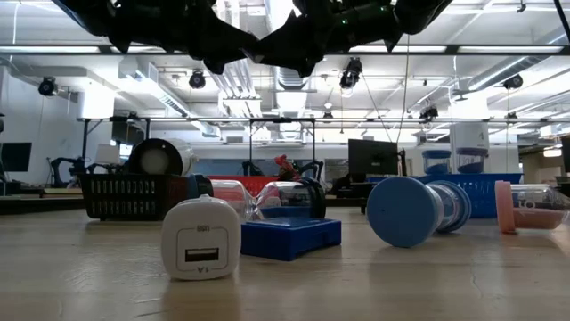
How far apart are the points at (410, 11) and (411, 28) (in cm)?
4.1
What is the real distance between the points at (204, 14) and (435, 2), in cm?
30.8
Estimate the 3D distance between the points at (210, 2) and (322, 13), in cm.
21.0
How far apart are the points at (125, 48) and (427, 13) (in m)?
0.45
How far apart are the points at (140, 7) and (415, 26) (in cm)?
40.0
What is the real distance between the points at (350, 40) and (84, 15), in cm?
37.2
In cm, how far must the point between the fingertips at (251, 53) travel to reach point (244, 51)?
2.1
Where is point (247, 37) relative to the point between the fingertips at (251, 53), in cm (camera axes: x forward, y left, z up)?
-2.1, 0.4, 1.3
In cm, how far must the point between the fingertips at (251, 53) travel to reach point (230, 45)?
3.4
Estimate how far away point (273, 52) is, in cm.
40.1
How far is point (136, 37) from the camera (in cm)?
43.1
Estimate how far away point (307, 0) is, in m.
0.34
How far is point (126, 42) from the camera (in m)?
0.45
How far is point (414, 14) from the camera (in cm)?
40.4
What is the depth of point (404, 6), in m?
0.40
